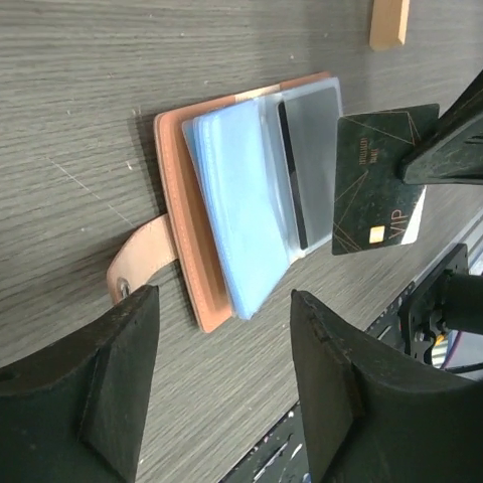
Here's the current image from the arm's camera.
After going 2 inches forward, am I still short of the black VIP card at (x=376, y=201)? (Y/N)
Y
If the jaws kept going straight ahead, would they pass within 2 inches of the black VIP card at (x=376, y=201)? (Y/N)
N
